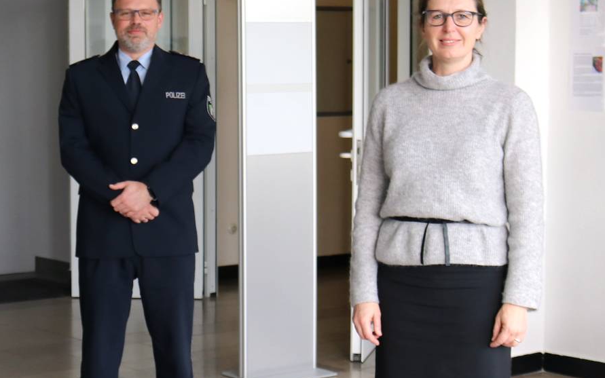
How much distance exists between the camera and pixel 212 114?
5105mm

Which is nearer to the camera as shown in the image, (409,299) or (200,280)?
(409,299)

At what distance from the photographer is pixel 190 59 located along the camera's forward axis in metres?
5.09

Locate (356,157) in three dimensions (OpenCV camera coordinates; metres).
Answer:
(0.28, -0.16, 7.25)

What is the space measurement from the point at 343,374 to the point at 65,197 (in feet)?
13.1

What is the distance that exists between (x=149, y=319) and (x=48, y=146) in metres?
5.89

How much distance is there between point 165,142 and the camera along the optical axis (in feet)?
16.2

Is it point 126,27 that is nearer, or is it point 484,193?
point 484,193

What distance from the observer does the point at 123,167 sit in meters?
4.88

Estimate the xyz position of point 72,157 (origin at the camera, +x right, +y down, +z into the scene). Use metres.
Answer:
(-0.81, -0.11, 4.88)

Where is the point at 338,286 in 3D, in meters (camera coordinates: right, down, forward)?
(0.26, 0.72, 10.42)

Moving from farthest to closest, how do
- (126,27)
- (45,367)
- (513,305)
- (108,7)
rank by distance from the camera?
1. (108,7)
2. (45,367)
3. (126,27)
4. (513,305)

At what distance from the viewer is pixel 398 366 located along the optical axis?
3752mm

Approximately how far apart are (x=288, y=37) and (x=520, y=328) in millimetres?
3409

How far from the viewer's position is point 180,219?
195 inches

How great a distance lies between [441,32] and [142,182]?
61.8 inches

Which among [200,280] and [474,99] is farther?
[200,280]

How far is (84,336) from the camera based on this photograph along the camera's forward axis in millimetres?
4940

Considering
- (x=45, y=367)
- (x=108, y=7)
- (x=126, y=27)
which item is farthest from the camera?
(x=108, y=7)

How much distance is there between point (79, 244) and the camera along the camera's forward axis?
497 centimetres

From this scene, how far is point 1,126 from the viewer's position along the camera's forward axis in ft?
36.6

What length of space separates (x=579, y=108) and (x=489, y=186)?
3.62 meters

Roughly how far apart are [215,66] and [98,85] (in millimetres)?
5013
